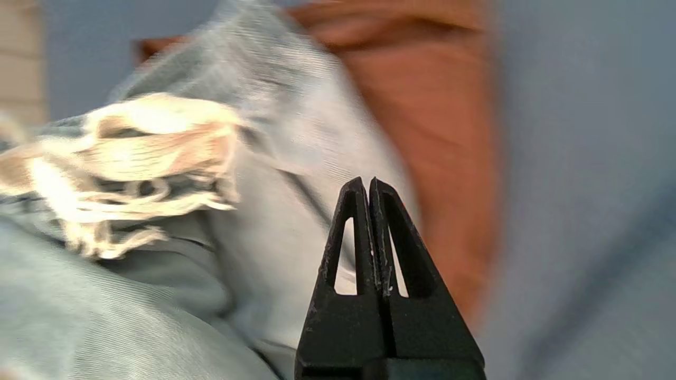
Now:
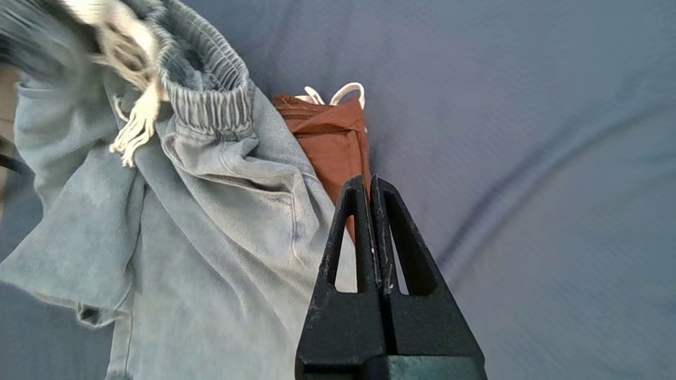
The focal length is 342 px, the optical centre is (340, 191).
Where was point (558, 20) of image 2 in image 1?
out of view
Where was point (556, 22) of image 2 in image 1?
out of view
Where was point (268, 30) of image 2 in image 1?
out of view
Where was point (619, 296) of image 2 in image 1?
out of view
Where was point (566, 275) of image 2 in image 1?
out of view
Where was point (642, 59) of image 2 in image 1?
out of view
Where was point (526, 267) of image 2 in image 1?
out of view
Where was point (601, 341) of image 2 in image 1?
out of view
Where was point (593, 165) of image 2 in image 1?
out of view
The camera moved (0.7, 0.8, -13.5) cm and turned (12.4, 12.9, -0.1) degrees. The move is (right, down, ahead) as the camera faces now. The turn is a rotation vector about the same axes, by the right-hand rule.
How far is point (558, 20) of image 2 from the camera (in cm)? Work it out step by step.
Match in image 1: out of view, so can't triangulate
Depth: about 29.4 cm
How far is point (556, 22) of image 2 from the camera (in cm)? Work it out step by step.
Match in image 1: out of view, so can't triangulate
Depth: about 29.4 cm
